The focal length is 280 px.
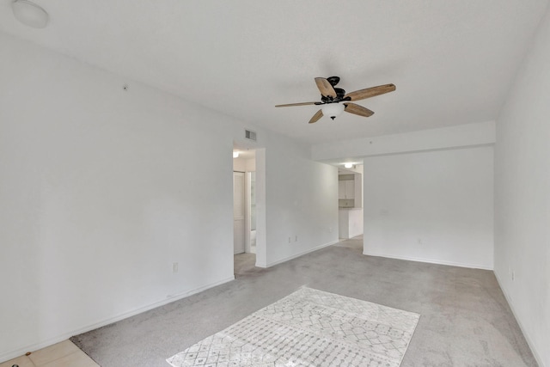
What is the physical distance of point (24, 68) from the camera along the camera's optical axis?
92.5 inches

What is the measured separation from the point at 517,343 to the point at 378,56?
2.87 m

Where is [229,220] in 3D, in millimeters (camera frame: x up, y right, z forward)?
(-579, -720, 4320)

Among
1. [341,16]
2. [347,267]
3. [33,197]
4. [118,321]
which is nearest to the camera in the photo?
[341,16]

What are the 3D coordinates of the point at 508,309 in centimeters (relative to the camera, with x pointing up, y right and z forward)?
(-145, 268, 317)

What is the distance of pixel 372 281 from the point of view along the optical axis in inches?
169

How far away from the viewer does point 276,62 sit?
2.65m

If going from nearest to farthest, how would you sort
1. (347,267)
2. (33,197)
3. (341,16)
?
(341,16), (33,197), (347,267)

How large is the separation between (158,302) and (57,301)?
1052mm

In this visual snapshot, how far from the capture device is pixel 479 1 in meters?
1.81

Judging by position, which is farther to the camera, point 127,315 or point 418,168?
point 418,168

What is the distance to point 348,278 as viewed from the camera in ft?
14.7

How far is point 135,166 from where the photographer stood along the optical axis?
310cm

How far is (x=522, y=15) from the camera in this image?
194 cm

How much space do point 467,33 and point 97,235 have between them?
3.76 metres

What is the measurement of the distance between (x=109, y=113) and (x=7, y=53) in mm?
849

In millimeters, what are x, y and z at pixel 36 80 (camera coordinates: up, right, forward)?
(905, -2092, 2420)

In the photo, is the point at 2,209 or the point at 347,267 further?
the point at 347,267

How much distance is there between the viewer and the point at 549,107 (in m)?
1.89

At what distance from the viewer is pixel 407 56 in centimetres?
253

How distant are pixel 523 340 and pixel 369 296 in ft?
5.01

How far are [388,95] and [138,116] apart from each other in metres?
3.04
